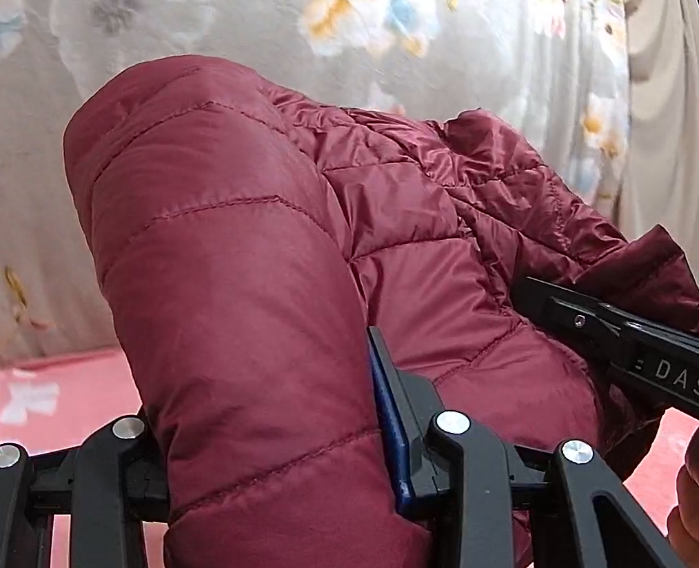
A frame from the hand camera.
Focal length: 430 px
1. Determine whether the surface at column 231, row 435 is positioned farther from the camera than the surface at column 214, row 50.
no
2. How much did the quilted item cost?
Can't tell from the photo
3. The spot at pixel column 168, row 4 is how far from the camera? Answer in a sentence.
The camera is separated from the spot at pixel column 168, row 4 by 16.2 inches.
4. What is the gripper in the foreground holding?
A quilted, puffy garment or cloth
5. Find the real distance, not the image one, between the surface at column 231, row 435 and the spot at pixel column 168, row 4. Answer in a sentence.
A straight line from the surface at column 231, row 435 to the spot at pixel column 168, row 4 would be 21.4 inches long.
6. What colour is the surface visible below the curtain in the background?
Pink
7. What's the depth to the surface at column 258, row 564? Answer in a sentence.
The surface at column 258, row 564 appears at a camera distance of 2.4 inches.
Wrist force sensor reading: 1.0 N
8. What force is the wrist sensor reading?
1.0 N
